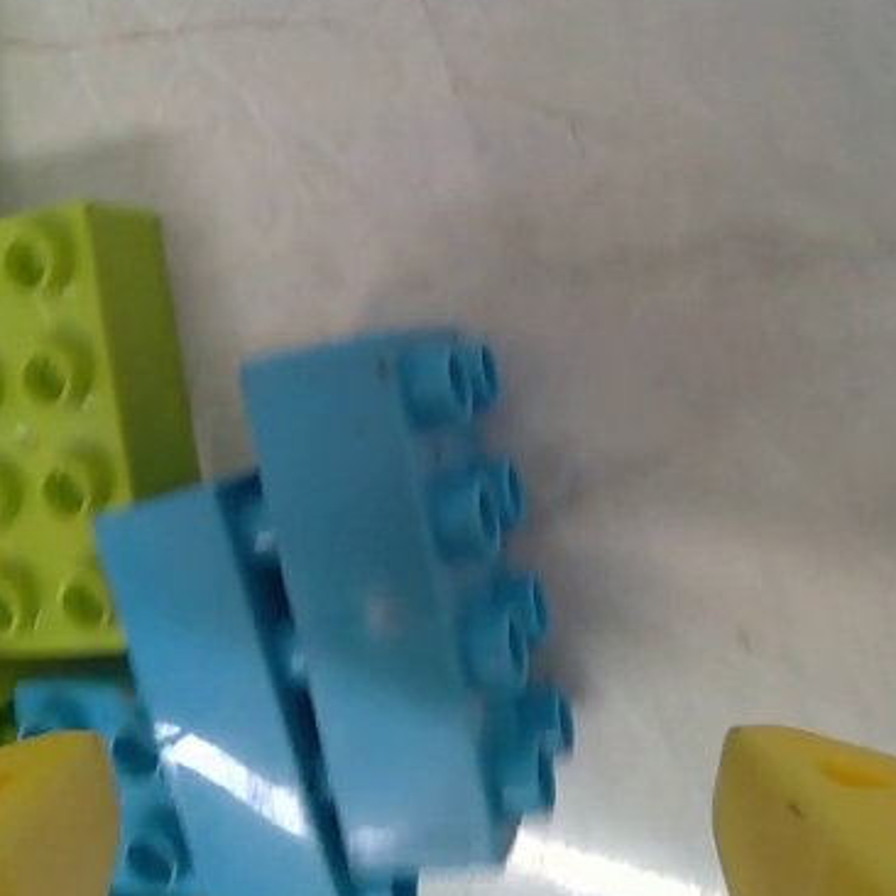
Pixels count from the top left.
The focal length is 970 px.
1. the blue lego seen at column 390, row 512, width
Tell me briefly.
Approximately 1.2 inches.
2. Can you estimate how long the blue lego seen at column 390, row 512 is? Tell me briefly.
Probably 2.4 inches.
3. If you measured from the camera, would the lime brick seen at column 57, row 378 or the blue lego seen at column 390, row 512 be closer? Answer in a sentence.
Pretty sure it's the blue lego.
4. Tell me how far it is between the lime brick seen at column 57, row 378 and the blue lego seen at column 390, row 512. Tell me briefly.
approx 2.3 inches
